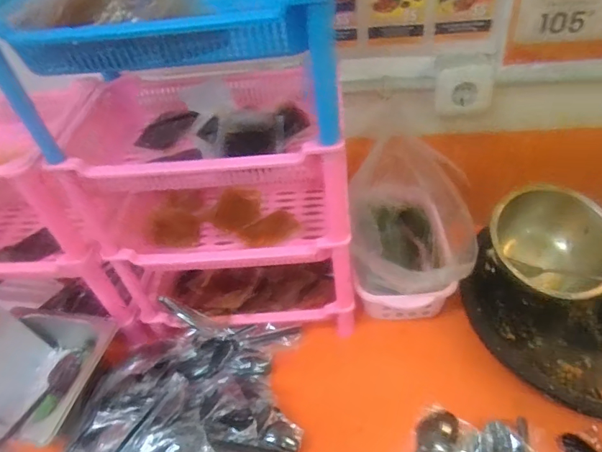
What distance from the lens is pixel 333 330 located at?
658 mm

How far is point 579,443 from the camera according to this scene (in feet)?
1.685

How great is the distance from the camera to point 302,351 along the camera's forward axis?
0.646 metres

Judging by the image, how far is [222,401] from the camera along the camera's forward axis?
0.506 meters

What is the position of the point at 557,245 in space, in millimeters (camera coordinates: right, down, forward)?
(379, 29, 647)

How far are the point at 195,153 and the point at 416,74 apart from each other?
0.341m

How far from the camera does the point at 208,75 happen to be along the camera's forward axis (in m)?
0.563

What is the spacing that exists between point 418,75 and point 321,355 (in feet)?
1.408

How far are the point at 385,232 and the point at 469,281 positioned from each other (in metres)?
0.143

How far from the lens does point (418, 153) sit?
67.3 cm

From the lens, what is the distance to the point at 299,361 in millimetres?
642

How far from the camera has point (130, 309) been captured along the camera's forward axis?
627 millimetres

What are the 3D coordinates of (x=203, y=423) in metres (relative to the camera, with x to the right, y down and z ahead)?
(-0.105, 0.214, 0.492)

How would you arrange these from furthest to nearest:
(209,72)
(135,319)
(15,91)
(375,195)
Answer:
(375,195), (135,319), (209,72), (15,91)

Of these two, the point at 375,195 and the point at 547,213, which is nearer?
the point at 547,213

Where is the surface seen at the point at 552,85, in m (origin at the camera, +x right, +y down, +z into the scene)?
(0.373, -0.208, 0.650)

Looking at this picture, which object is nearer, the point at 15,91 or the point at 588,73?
the point at 15,91

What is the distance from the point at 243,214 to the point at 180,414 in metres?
0.250

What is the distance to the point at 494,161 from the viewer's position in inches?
29.69

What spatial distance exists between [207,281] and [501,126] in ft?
1.703

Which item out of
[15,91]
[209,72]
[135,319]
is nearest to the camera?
[15,91]

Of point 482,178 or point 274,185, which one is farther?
point 482,178

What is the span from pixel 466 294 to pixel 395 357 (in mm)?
135
